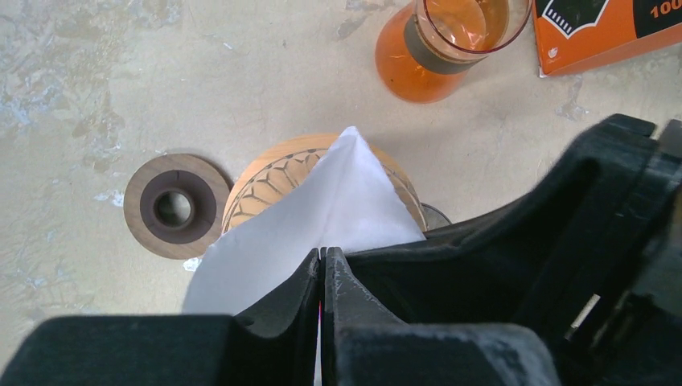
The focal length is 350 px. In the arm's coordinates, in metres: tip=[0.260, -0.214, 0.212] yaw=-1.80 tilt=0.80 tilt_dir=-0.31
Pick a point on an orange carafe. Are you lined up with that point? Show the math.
Orange carafe: at (441, 34)
Spot straight below the gripper: (321, 213)
Gap right in the image ~ 0.081 m
Gap up in the image ~ 0.133 m
Image right, in the arm's axes = (cos(yaw), sin(yaw)) = (cos(-1.80), sin(-1.80)) = (-0.227, -0.974)
Image up, in the arm's axes = (-sin(yaw), cos(yaw)) = (0.974, -0.227)
Move = gap right * image right + gap up * image up = 0.081 * (-0.227, -0.974) + 0.133 * (0.974, -0.227) = (0.111, -0.109) m
New position = tip + move = (0.260, -0.214) + (0.111, -0.109) = (0.371, -0.323) m
Length of the move = sqrt(0.111**2 + (-0.109)**2) = 0.156 m
Lined up (within 0.02 m)? 0.156 >= 0.02, so no
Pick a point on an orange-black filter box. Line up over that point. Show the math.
Orange-black filter box: at (593, 32)
Spot straight below the gripper: (321, 213)
Gap right in the image ~ 0.228 m
Gap up in the image ~ 0.159 m
Image right, in the arm's axes = (cos(yaw), sin(yaw)) = (cos(-1.80), sin(-1.80)) = (-0.227, -0.974)
Image up, in the arm's axes = (-sin(yaw), cos(yaw)) = (0.974, -0.227)
Move = gap right * image right + gap up * image up = 0.228 * (-0.227, -0.974) + 0.159 * (0.974, -0.227) = (0.103, -0.258) m
New position = tip + move = (0.260, -0.214) + (0.103, -0.258) = (0.363, -0.472) m
Length of the move = sqrt(0.103**2 + (-0.258)**2) = 0.278 m
Lined up before the move (within 0.02 m)? 0.278 >= 0.02, so no
